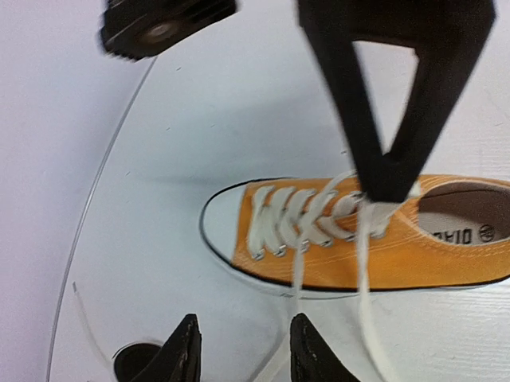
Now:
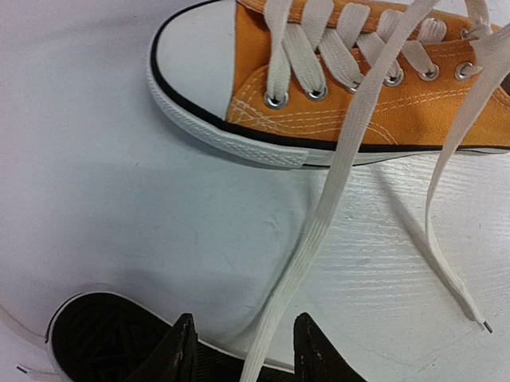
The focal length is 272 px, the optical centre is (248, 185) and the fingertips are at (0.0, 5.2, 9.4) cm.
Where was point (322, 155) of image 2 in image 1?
[287, 289]
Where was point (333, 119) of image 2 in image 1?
[289, 268]
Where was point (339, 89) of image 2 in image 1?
[291, 250]
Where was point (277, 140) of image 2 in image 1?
[261, 277]
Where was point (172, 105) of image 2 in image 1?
[209, 250]
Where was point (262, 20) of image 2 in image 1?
[252, 204]
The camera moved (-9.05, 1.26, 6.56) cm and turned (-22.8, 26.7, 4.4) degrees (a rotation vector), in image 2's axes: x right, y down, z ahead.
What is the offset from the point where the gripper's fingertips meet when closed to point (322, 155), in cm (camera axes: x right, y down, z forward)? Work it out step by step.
Same point in image 1: (287, 289)
Lens distortion: small
With the camera's turn undone = (287, 289) rotated by (22.8, -26.7, -4.4) degrees = (161, 178)
Parallax in x = 161 − 322 = -161 px
Pixels from centre = 161 − 248 = -87 px
Depth = (focal length × move right − pixels from centre × move ahead) / parallax = (272 × (-9.05) − (-87) × 6.56) / (-161) = (-2461.6 − (-570.72)) / (-161) = -1890.88 / (-161) = 11.7 cm
Right of the camera = (x − centre x) × depth / focal length = (322 − 248) × 11.7 / 272 = 3.2 cm
Down from the camera = (y − centre y) × depth / focal length = (155 − 185) × 11.7 / 272 = -1.3 cm
From the fingertips = (right, down, depth) − fingertips = (3.2, -1.3, 11.7) − (0.0, 5.2, 9.4) = (3.2, -6.5, 2.3) cm
If I closed now, would that point be between the fingertips? no
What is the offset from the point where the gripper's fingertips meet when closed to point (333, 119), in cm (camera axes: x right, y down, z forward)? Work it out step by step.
Same point in image 1: (289, 268)
Lens distortion: small
With the camera's turn undone = (289, 268) rotated by (22.8, -26.7, -4.4) degrees = (160, 158)
Parallax in x = 160 − 333 = -173 px
Pixels from centre = 160 − 248 = -88 px
Depth = (focal length × move right − pixels from centre × move ahead) / parallax = (272 × (-9.05) − (-88) × 6.56) / (-173) = (-2461.6 − (-577.28)) / (-173) = -1884.32 / (-173) = 10.9 cm
Right of the camera ≈ 3.6 cm
Down from the camera ≈ -2.8 cm
From the fingertips = (right, down, depth) − fingertips = (3.6, -2.8, 10.9) − (0.0, 5.2, 9.4) = (3.6, -8.0, 1.5) cm
If I closed now, would that point be between the fingertips? no
